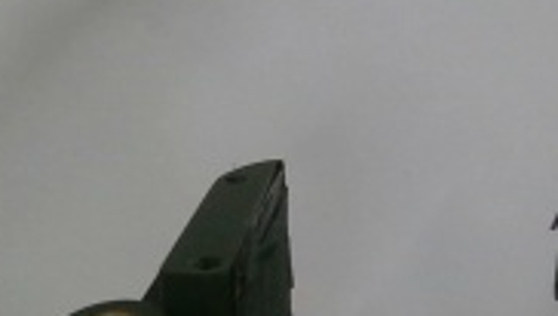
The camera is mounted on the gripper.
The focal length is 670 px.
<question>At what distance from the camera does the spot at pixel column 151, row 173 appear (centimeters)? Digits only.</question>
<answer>19.3</answer>
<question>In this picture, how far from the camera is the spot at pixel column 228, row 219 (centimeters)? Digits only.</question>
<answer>9.1</answer>
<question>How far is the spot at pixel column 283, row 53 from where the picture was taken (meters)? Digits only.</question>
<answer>0.206</answer>
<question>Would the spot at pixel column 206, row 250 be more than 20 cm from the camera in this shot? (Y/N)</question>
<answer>N</answer>
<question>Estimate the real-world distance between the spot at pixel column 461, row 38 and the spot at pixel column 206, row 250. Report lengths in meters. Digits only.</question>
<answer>0.149</answer>
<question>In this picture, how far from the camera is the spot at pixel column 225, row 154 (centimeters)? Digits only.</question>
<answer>19.5</answer>
